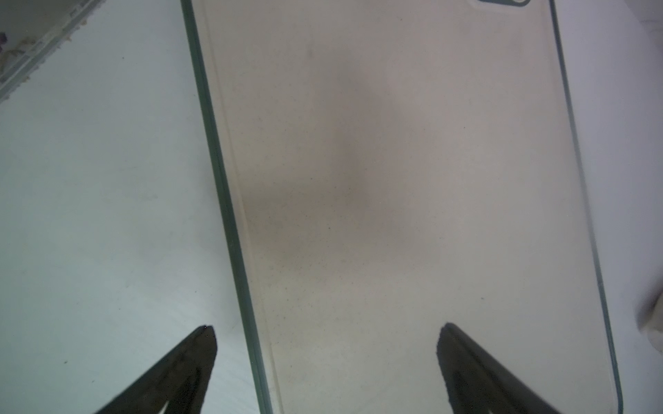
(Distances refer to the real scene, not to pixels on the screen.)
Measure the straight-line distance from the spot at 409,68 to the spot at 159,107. 16.0 cm
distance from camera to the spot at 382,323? 15.4 cm
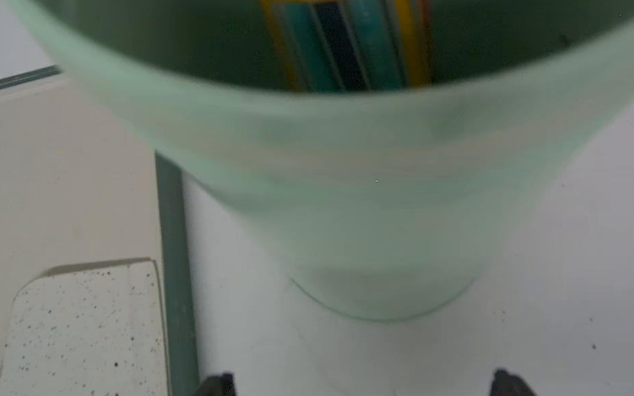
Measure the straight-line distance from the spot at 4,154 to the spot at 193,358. 13.0 cm
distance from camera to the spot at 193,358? 18.6 cm
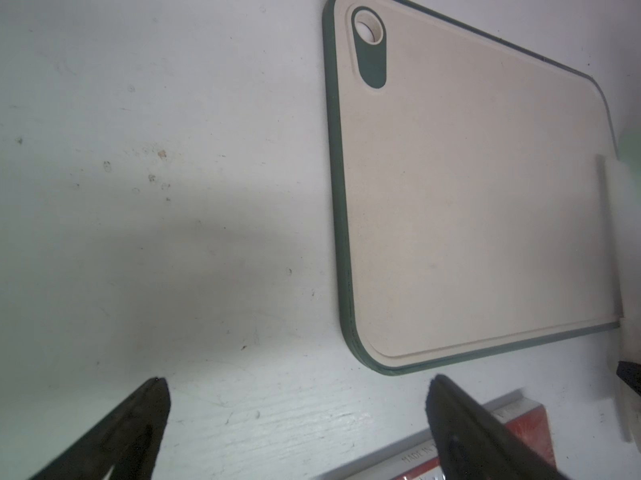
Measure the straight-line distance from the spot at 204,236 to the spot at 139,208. 3.6 cm
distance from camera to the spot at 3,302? 10.9 cm
